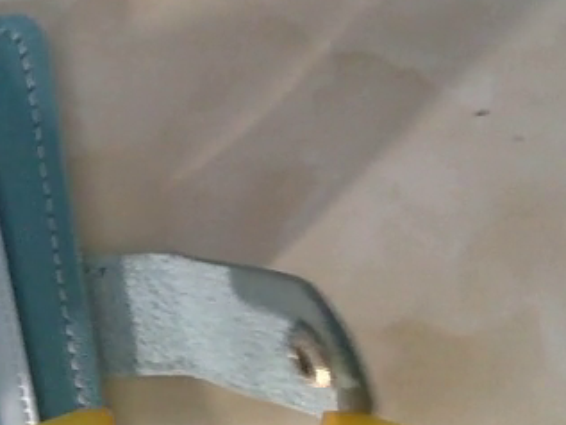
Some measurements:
Please report the distance between the lens and the spot at pixel x=432, y=25. [cm] Around 12.6 cm
Between the spot at pixel x=195, y=243 and the spot at pixel x=432, y=25, how far is it, in cm? Around 5.7 cm
Length of the straight line joining the spot at pixel x=234, y=254 and the spot at pixel x=131, y=59, in cm? Around 3.8 cm
What's the depth to the spot at pixel x=504, y=129, in cm? Around 13.1 cm
Check whether the distance from the camera to the spot at pixel x=234, y=254 exceeds 30 cm. No
How far away does the spot at pixel x=561, y=250 sit from the point where this was shot, in cm? Around 13.5 cm
